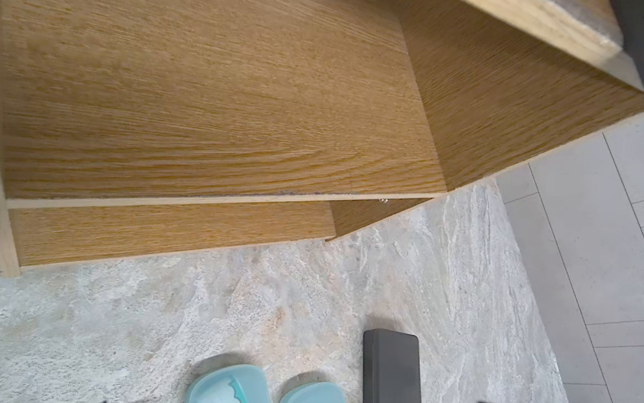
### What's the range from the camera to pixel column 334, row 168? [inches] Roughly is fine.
10 in.

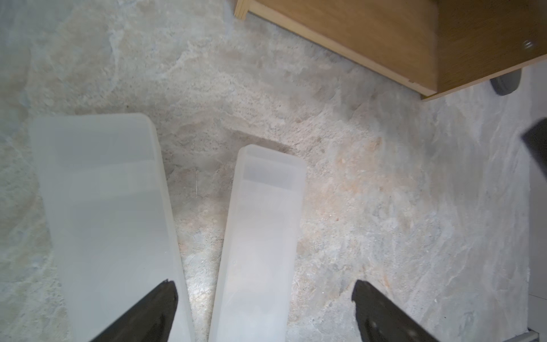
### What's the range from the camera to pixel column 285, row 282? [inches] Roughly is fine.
8 in.

